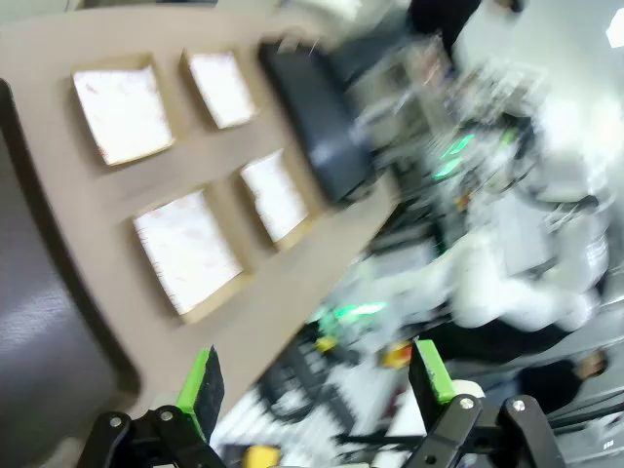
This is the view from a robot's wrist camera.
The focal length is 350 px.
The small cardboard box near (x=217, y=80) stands 2.3 cm high.
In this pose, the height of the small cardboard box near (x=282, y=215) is 2.0 cm.
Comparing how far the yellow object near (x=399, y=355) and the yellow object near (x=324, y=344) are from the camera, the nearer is the yellow object near (x=324, y=344).
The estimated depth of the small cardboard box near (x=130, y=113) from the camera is 39.9 cm.
